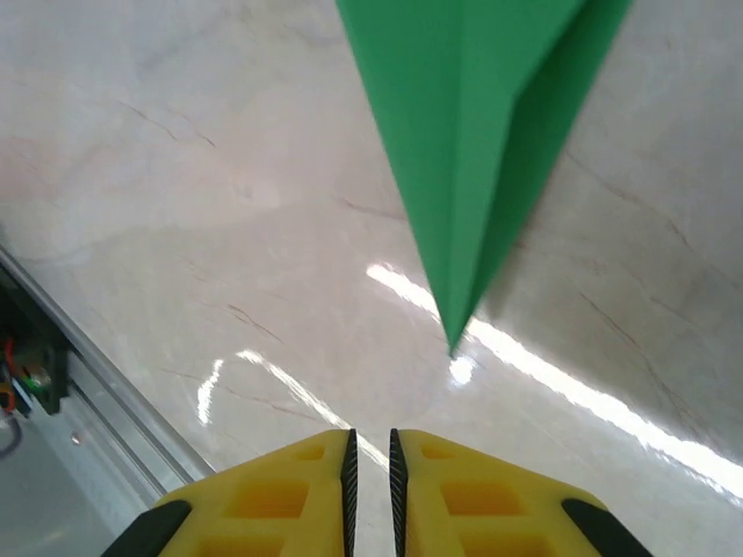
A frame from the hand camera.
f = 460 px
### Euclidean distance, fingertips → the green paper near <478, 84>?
0.089 m

